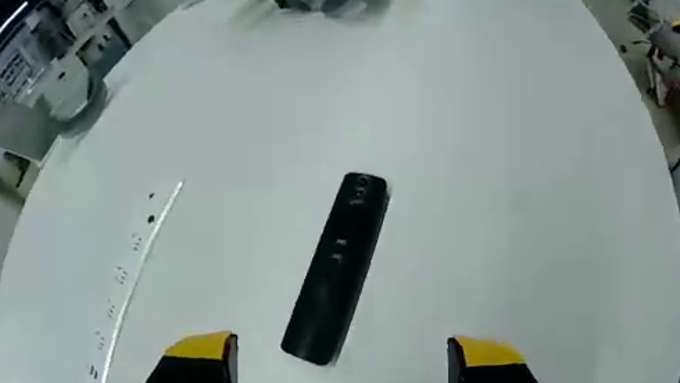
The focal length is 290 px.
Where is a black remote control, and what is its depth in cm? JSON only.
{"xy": [322, 314], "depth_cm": 19.8}
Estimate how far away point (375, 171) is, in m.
0.265
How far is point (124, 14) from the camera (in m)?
1.709
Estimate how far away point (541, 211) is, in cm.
21.5
